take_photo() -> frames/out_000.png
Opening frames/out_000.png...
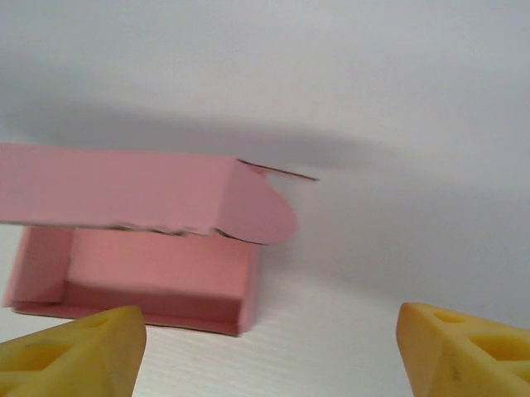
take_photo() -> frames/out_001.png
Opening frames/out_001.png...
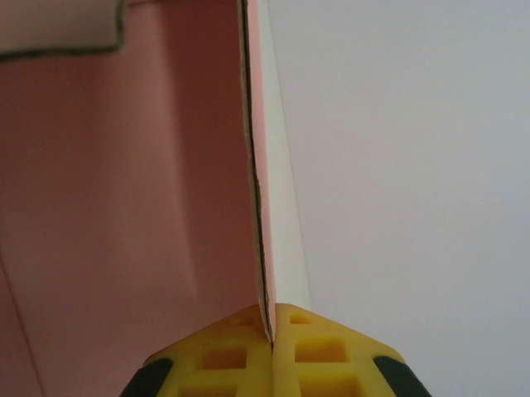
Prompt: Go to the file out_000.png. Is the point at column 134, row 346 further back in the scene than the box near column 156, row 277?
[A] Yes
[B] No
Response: B

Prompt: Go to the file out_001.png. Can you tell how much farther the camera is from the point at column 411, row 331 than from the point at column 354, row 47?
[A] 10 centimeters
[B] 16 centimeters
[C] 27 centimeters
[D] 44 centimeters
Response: A

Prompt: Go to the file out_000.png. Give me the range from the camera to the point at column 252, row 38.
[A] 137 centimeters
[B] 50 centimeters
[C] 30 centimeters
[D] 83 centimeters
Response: C

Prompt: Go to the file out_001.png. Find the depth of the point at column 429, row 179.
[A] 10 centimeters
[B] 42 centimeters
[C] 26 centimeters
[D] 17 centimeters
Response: B

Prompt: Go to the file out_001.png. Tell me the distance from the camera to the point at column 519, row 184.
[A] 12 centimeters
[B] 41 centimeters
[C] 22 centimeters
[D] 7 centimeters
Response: B

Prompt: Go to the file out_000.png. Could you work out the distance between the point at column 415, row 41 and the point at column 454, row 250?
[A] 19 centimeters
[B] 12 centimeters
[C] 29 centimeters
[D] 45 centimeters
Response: A

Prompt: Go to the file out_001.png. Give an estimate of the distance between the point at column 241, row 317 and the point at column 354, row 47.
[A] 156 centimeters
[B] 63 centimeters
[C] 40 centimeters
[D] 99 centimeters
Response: C

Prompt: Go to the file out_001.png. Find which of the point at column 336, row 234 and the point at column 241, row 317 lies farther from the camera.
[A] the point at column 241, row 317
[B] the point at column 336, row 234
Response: B

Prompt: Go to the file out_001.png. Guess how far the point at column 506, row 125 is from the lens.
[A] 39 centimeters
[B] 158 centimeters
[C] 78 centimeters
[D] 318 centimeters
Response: A

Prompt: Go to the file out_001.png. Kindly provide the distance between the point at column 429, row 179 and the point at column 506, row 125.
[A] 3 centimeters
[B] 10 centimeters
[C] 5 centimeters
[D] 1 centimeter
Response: B

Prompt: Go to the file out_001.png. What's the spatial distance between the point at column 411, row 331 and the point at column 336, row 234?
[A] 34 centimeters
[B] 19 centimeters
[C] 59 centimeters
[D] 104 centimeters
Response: B

